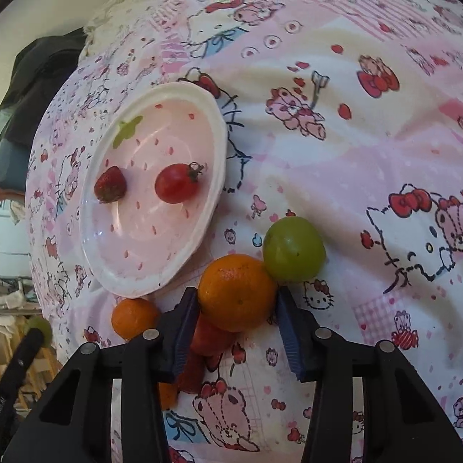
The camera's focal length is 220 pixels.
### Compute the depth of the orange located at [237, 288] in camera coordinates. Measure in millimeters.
104 mm

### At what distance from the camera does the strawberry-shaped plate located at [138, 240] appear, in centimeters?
19.3 cm

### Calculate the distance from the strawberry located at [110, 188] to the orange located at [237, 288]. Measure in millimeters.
171 mm

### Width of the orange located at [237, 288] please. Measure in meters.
0.040 m

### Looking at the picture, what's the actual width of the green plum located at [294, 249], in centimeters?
3.0 cm

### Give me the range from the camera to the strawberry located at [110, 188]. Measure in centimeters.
19.1 cm

